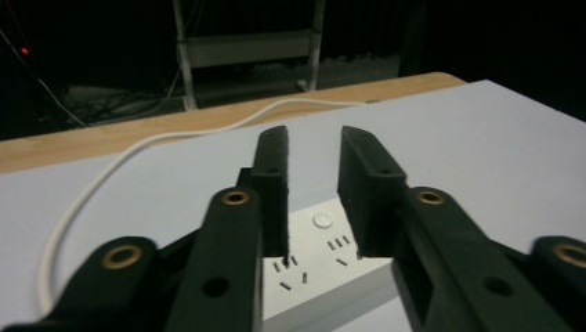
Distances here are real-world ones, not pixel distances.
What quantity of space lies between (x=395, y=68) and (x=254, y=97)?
147.6 cm

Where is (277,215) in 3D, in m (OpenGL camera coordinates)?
(-0.004, -0.013, -0.082)

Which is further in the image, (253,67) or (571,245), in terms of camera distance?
(253,67)

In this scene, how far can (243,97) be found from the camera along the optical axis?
6.438ft

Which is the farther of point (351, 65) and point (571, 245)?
point (351, 65)

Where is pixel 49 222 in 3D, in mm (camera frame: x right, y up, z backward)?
(-205, -47, -250)

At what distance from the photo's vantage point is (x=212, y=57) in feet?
5.635

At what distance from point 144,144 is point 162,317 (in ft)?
1.037

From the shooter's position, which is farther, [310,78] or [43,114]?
[310,78]

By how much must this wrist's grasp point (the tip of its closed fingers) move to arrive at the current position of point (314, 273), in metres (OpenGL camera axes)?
(0.004, -0.068, -0.084)

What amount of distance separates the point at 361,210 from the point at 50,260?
0.242 m

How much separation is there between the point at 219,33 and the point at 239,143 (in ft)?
6.685

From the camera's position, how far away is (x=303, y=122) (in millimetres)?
407

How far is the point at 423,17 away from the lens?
145.4 cm

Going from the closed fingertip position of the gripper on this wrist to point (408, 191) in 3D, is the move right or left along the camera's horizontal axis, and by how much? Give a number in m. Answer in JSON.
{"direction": "right", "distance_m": 0.020}

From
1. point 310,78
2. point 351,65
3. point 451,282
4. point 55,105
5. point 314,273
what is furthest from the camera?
point 351,65

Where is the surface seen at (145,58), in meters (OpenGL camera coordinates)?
(-0.877, 0.639, -1.774)

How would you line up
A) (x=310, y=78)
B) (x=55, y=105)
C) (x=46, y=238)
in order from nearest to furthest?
(x=46, y=238)
(x=55, y=105)
(x=310, y=78)

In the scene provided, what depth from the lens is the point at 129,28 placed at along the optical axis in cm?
166.9

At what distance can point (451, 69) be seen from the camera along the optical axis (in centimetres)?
132.6

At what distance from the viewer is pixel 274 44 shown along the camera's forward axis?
1.822 m

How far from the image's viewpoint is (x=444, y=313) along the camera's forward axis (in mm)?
55

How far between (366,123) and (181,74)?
180.5cm

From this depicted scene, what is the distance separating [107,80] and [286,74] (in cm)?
120.2

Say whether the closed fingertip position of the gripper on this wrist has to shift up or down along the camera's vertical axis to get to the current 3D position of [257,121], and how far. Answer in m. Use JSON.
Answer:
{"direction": "up", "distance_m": 0.063}

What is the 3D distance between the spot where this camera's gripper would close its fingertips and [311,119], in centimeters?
31.2

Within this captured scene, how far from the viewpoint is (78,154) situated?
351mm
